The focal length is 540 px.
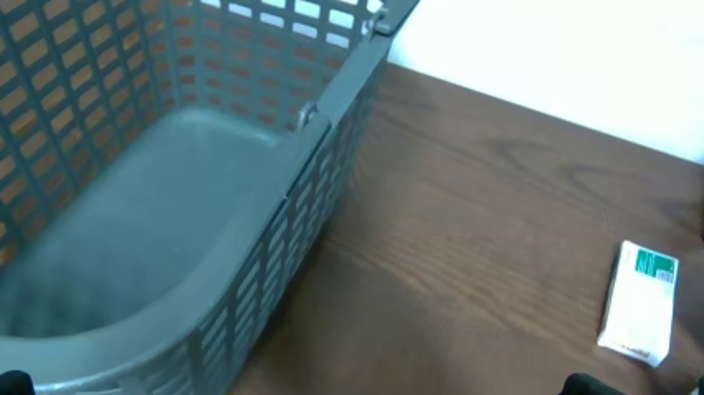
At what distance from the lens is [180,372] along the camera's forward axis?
0.24 metres

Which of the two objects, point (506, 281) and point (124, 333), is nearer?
point (124, 333)

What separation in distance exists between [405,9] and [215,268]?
218 mm

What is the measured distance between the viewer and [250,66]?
0.56m

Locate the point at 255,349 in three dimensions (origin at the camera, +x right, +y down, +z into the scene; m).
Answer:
(-0.087, 0.136, 0.469)

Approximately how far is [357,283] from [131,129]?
0.29m

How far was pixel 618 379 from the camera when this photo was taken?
49.8cm

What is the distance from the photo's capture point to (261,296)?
1.139 feet

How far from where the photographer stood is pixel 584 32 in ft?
2.17

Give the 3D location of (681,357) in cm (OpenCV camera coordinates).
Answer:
(30.0, 14.8, 52.1)

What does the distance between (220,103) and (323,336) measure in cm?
29.2

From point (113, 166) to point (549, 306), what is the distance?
0.46m

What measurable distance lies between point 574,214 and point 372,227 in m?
0.23

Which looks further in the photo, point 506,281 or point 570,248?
point 570,248

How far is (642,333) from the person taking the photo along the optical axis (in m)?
0.50

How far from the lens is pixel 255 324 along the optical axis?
1.246 ft

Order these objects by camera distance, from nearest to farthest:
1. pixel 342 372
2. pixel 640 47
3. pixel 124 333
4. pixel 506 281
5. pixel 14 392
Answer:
pixel 14 392
pixel 124 333
pixel 342 372
pixel 506 281
pixel 640 47

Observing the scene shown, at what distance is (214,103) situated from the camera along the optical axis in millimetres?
611

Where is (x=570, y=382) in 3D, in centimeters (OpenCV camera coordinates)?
(3.7, 3.2, 9.6)

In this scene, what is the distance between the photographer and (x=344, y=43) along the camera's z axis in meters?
0.50

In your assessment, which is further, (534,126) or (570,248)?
(534,126)

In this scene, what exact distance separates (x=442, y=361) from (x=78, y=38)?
42.8cm

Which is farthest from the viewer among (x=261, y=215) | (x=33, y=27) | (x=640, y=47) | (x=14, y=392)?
(x=640, y=47)
